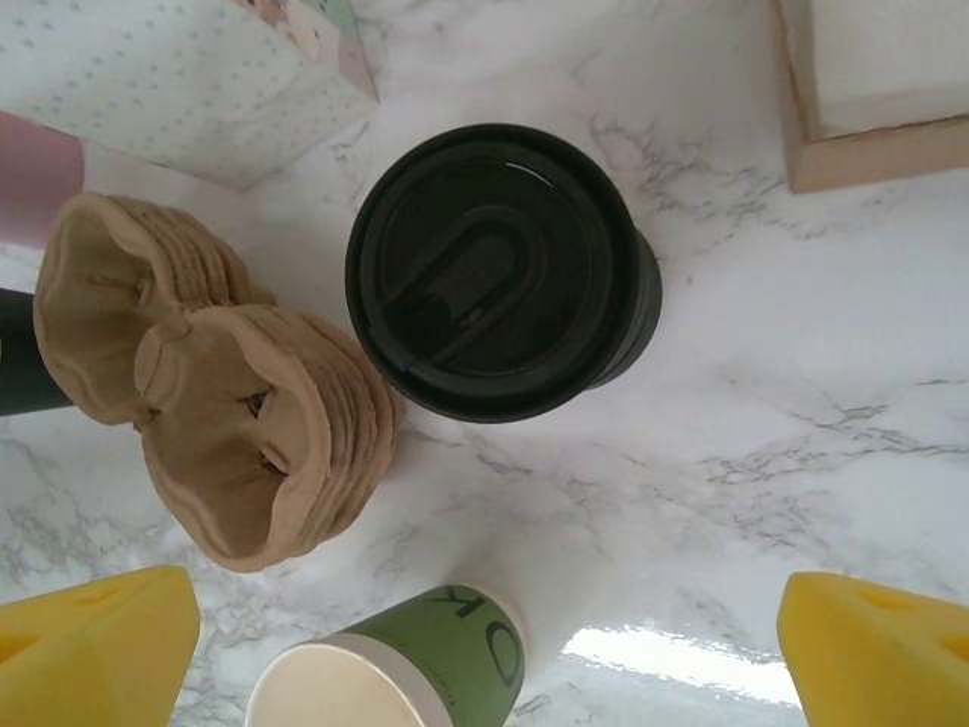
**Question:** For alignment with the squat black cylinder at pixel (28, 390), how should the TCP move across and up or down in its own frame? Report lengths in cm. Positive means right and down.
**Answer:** -26.6, 8.1

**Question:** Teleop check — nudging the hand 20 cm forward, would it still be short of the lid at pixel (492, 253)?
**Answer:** Nope.

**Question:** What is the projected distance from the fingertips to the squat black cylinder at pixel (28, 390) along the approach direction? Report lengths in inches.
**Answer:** 9.1

